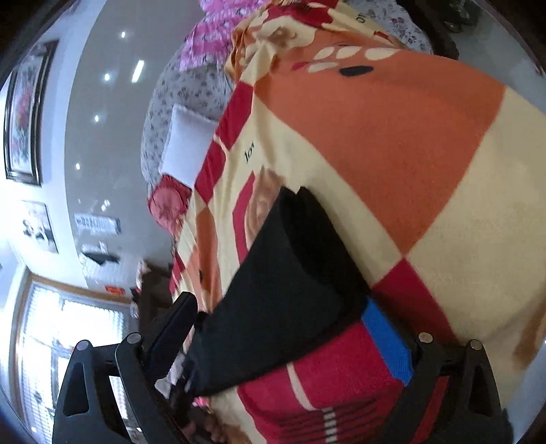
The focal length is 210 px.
Less than 9 centimetres from the camera: is that where the spot at pixel (283, 353) is? Answer in JSON.
Answer:
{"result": false}
Please report the distance between the lens and the spot at pixel (242, 344). Measure in cm. A rough figure will do. Answer in JSON.
Answer:
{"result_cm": 21}
What's the z-distance of the spot at pixel (307, 360) from the camera? Measure in cm. A rough figure will do. Answer in JSON.
Answer:
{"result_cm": 14}
Report the depth value at the spot at pixel (276, 79). Measure in cm. A rough figure will do. Answer in JSON.
Answer:
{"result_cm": 24}
